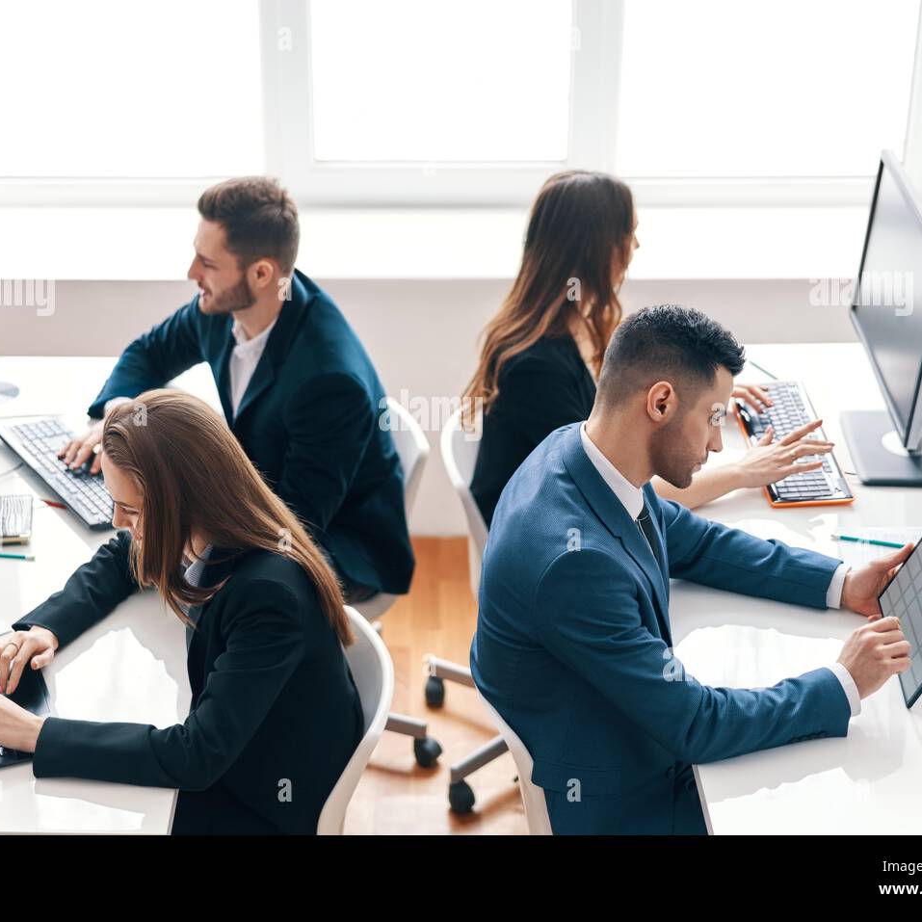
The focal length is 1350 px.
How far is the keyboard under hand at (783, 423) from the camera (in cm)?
295.5
